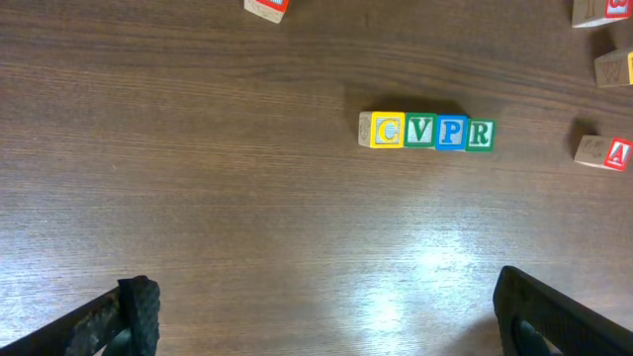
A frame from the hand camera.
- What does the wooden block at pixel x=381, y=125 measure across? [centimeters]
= 3.8
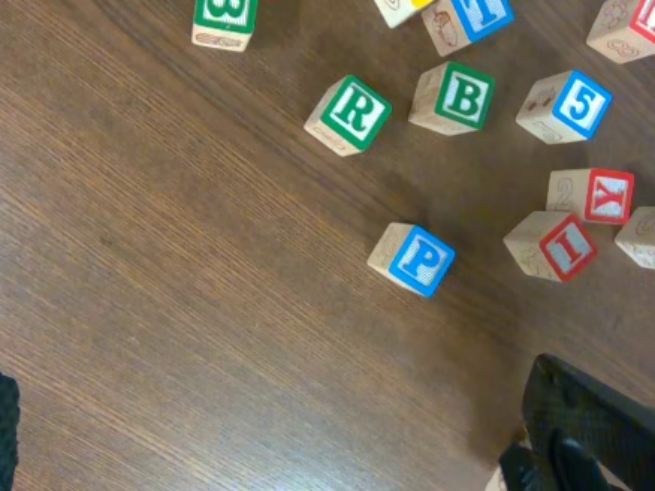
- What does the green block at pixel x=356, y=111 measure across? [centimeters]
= 3.0
